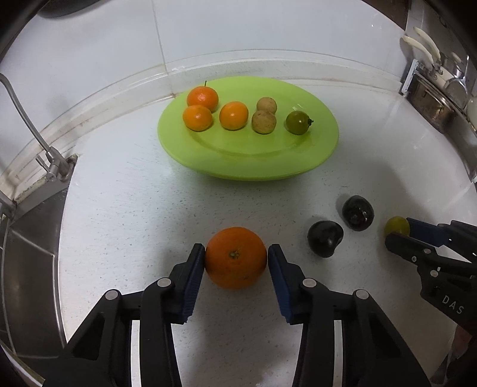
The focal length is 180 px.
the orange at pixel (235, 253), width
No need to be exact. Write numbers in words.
Four centimetres.
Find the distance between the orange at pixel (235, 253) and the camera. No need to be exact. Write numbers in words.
Ten centimetres.
